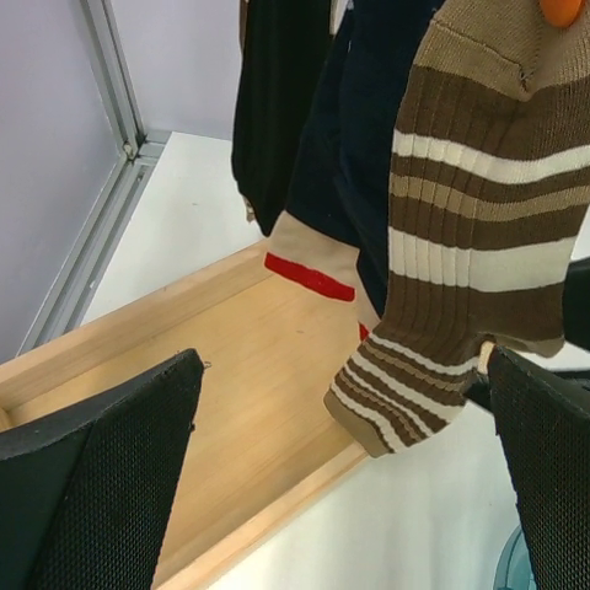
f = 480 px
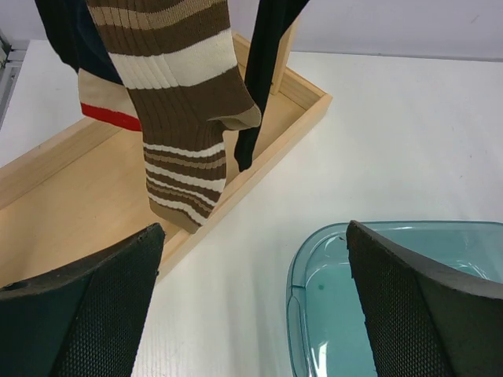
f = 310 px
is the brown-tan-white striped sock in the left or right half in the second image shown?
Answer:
left
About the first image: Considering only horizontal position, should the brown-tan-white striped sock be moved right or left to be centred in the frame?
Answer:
left
